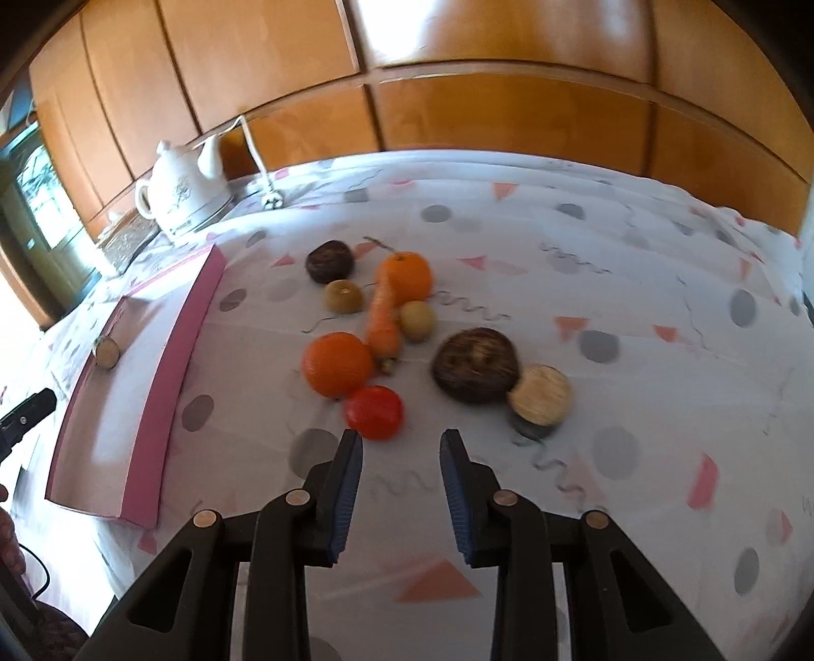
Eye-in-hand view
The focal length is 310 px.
Input: Ignore everything else; how wide is the small red tomato at column 374, row 412 (cm)? No need to be exact. Say it as you would aloud.
Output: three centimetres
Input: please estimate depth for the white kettle at column 184, row 191
Measure in cm. No need to be exact. Say it as you would aloud.
Output: thirty-six centimetres
Input: I'd like the distance from the camera to the carrot at column 382, row 336. Measure in cm. No need to be exact. Say it as you would aloud.
Output: eighteen centimetres
Input: Which object lies further away from the lens, the pink-rimmed tray at column 145, row 329 or the small red tomato at column 374, row 412?
Output: the pink-rimmed tray
